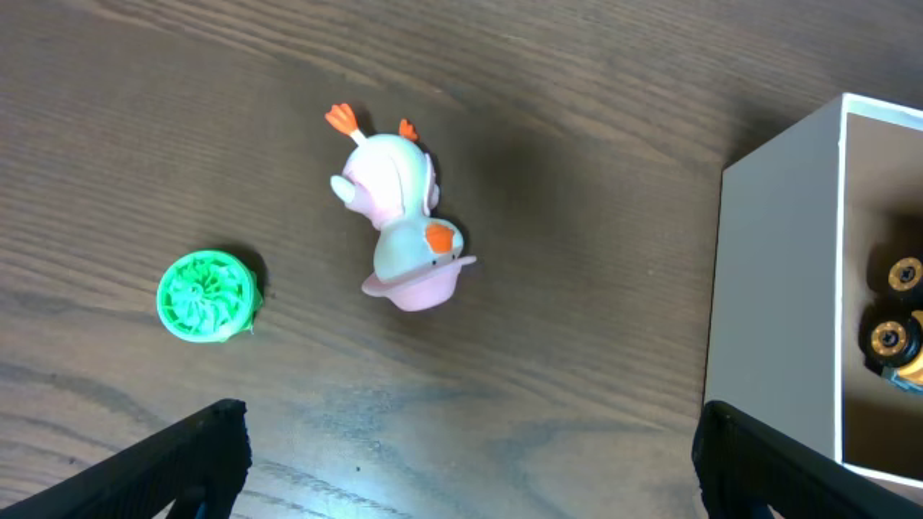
Question: what sideways move puts the gripper in line with the green round toy seen at x=209, y=300? No need to be exact.
Answer: 140 millimetres to the left

Question: Project the fingertip-to-green round toy seen at x=209, y=300 vector onto the approach axis: how long is it? No need to be exact.
Answer: approximately 150 millimetres

